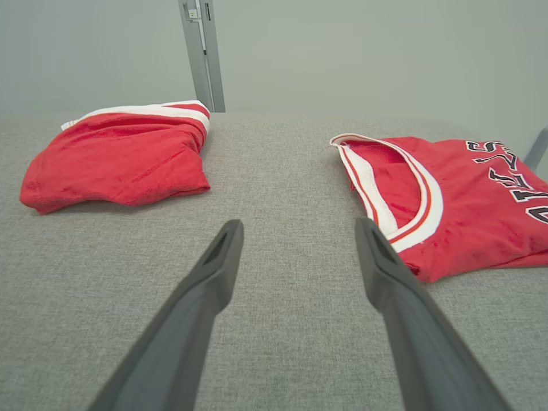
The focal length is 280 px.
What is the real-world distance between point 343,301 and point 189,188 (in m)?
0.17

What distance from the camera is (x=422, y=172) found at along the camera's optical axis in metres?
0.26

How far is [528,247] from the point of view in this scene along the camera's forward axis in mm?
205

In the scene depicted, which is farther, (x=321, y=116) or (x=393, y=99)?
(x=393, y=99)

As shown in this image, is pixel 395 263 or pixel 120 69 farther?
pixel 120 69

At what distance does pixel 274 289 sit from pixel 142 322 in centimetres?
8.8

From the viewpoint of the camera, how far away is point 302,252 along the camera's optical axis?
22.1 centimetres

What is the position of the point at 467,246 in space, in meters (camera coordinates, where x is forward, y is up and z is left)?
(0.199, -0.030, -0.142)

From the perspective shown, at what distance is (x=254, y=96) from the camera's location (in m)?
0.78

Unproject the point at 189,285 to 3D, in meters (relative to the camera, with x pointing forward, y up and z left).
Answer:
(0.077, -0.021, 0.023)

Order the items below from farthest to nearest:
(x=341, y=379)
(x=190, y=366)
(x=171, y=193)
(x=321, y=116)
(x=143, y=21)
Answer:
(x=143, y=21), (x=321, y=116), (x=171, y=193), (x=341, y=379), (x=190, y=366)

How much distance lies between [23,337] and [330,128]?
15.21 inches

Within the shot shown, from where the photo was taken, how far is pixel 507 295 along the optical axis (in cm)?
19.3

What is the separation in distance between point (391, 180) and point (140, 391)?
25.3 cm

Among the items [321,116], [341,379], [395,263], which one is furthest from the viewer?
[321,116]

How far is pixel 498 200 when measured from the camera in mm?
231

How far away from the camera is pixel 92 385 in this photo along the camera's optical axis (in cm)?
16.3

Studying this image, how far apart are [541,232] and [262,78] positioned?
695 millimetres

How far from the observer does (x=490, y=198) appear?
0.23 m

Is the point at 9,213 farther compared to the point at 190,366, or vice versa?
the point at 9,213

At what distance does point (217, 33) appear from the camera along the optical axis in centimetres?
69.0

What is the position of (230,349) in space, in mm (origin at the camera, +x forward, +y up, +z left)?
(173, -88, 27)

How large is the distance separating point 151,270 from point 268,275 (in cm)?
8.7
